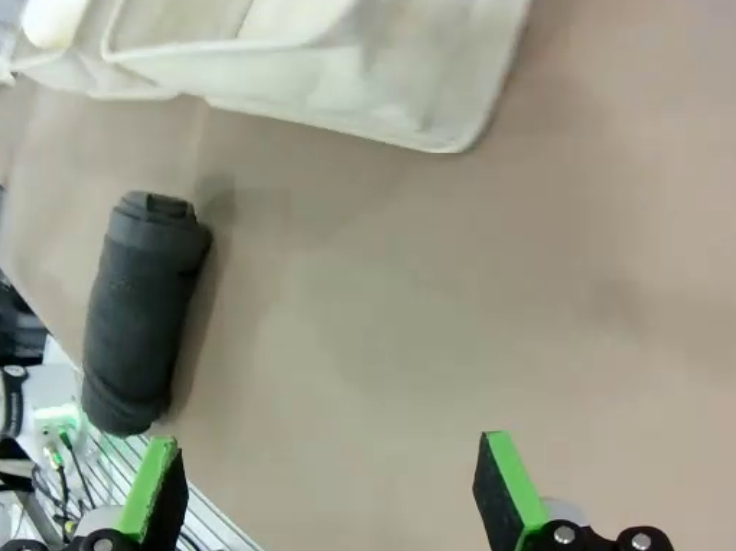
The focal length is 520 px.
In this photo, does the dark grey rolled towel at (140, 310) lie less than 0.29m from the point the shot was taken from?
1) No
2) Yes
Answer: 1
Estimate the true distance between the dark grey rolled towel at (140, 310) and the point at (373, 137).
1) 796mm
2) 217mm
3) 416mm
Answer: 2
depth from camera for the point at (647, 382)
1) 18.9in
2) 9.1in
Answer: 2
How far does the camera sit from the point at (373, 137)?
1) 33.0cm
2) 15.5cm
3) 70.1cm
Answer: 1
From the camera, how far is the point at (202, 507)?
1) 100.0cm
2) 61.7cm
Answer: 2
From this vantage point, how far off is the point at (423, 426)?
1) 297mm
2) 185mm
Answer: 1
